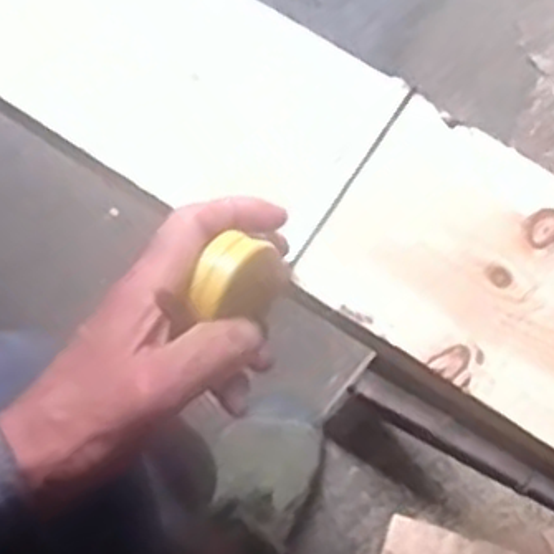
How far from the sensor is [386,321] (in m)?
0.50

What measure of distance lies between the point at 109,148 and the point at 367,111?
13.6 centimetres

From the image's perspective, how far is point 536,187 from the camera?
53.0 centimetres

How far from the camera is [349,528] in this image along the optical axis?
0.95 m

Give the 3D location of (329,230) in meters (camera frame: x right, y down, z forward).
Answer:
(0.027, -0.023, 0.516)

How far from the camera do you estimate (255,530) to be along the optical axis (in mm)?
841

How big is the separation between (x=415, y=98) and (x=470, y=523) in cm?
52.2

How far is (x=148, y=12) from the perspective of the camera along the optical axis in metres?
0.58

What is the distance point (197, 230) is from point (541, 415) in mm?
183

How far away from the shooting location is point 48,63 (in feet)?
1.86

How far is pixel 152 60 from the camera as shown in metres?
0.56

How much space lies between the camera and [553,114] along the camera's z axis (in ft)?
1.90

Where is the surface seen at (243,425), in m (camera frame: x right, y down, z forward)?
(-0.028, 0.136, 0.953)

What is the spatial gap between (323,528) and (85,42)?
543 millimetres

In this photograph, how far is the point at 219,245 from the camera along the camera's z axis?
1.501 feet

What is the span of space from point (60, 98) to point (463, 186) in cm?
21.7

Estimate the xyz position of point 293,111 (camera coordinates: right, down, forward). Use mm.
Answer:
(10, -88, 547)
